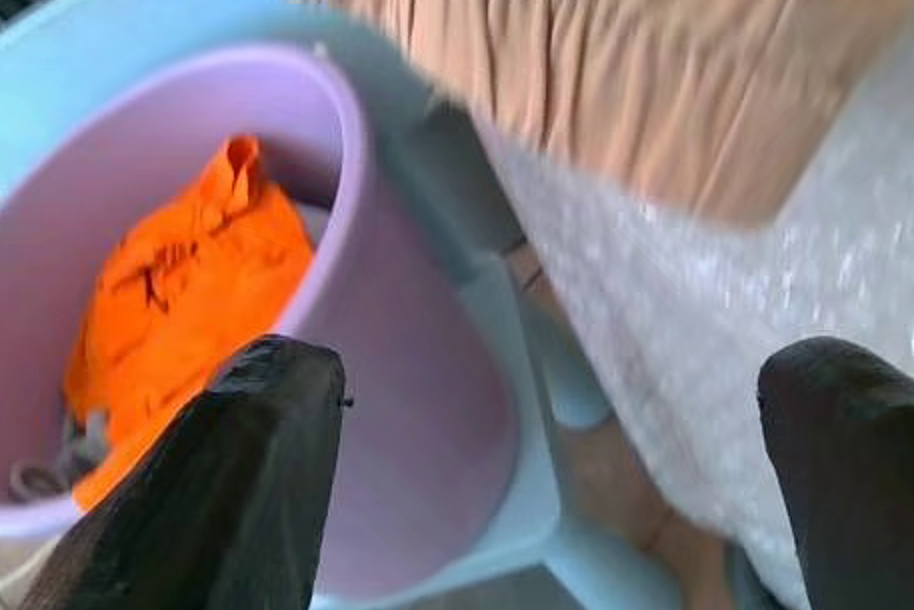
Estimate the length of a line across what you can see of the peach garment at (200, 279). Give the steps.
True size ≈ 20.4 cm
Edges: (70, 412), (285, 194)
Size in pixels = √((285 − 70)² + (412 − 194)²) = 306 px
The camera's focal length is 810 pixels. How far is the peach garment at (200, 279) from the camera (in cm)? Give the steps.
Distance = focal length × true size / size in pixels = 810 × 20.4 / 306 = 54.0 cm
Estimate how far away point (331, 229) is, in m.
0.38
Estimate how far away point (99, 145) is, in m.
0.55
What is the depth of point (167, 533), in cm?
6.2
